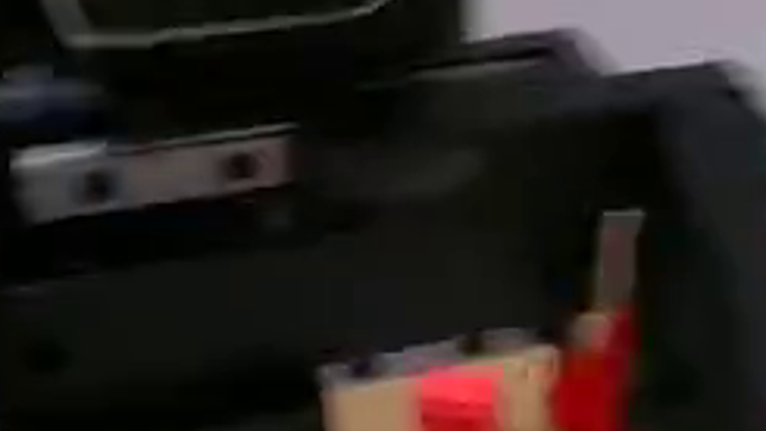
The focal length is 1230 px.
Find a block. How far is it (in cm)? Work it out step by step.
Pixel: (458, 395)
Edge pixels: (417, 410), (498, 410)
Span in pixels = 498 − 417 = 81 px
Real span ≈ 3.2 cm
Depth = focal length × real span / span in pixels = 1230 × 3.2 / 81 = 48.6 cm
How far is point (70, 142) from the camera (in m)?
0.171
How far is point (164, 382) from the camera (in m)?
0.184
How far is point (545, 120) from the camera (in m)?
0.178
